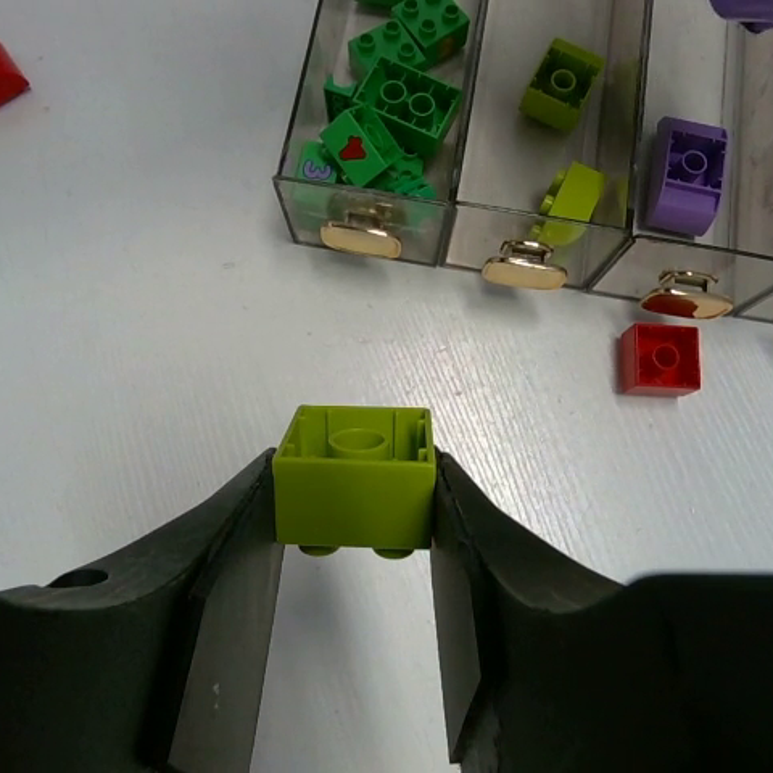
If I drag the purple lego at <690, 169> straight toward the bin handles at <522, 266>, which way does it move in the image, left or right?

left

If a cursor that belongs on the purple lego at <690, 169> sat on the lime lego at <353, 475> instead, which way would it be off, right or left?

left

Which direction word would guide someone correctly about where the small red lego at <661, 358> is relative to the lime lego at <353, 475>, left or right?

right

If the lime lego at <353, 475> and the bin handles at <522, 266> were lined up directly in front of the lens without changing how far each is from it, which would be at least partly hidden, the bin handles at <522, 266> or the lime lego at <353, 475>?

the bin handles

